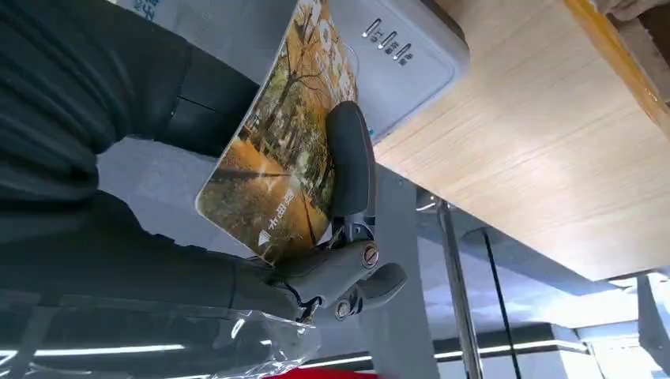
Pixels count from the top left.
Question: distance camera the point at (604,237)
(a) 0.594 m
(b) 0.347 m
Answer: (b)

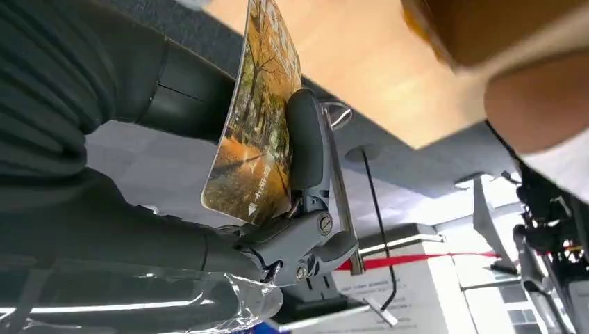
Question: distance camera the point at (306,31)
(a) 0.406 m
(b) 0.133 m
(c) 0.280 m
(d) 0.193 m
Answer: (c)

